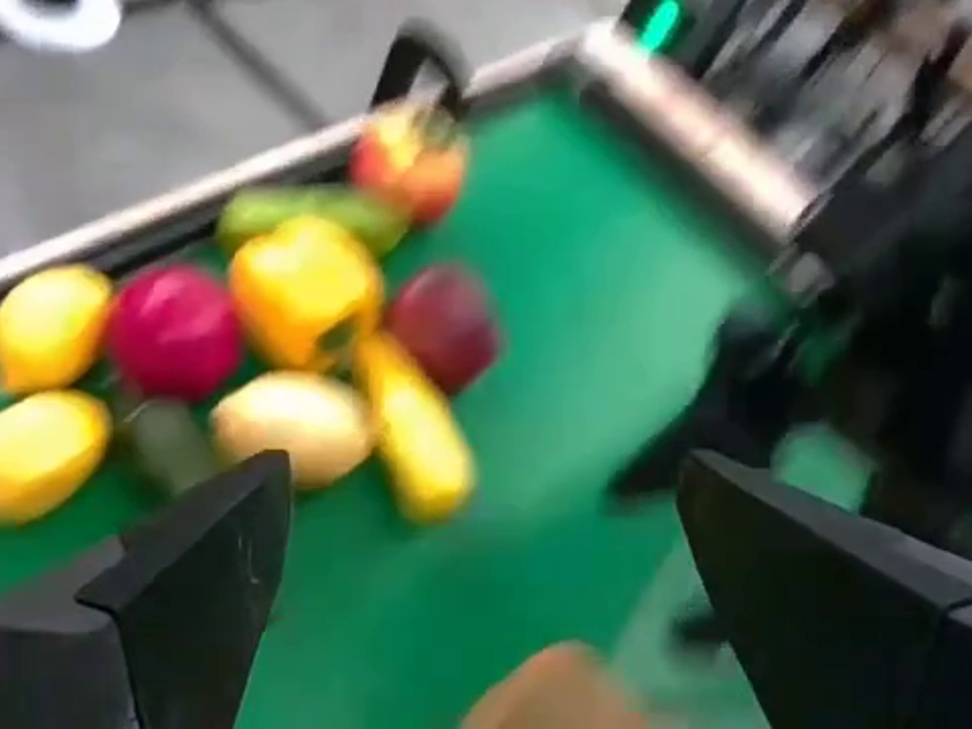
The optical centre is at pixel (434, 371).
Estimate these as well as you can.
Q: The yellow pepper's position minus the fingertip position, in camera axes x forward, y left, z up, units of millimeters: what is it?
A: (244, 78, 64)
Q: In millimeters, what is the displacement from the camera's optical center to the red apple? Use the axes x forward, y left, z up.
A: (329, 130, 21)
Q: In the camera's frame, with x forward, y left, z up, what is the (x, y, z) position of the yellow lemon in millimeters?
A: (318, 188, 21)
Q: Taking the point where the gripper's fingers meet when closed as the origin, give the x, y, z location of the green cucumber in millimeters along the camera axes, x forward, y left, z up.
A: (296, 118, 119)
